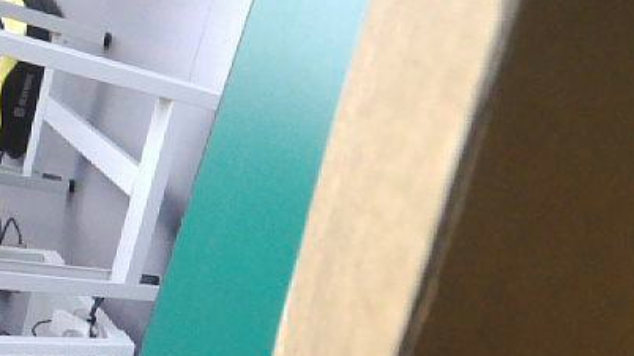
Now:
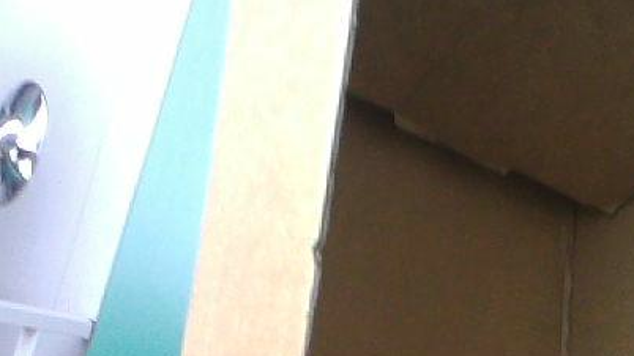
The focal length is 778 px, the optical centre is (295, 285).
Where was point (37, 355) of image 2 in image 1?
[171, 125]
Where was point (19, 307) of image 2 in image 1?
[154, 76]
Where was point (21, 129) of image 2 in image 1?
out of view
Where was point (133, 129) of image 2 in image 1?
out of view
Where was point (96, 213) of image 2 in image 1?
out of view
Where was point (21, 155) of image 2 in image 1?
out of view
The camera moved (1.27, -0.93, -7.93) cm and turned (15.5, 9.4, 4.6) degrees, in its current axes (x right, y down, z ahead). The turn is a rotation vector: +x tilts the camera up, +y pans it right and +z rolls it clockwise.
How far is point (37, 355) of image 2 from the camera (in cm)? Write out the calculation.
Same point in image 1: (171, 125)
Lens distortion: small
Corrected for the turn = (171, 125) rotated by (-15.5, -9.4, -4.6) degrees = (34, 352)
Shift in x = 34 - 37 = -3 px, too small to triangulate
Depth: about 241.6 cm
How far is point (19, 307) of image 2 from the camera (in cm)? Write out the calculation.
Same point in image 1: (154, 76)
Lens distortion: small
Corrected for the turn = (154, 76) rotated by (-15.5, -9.4, -4.6) degrees = (15, 304)
Shift in x = 15 - 19 = -4 px, too small to triangulate
Depth: about 229.7 cm
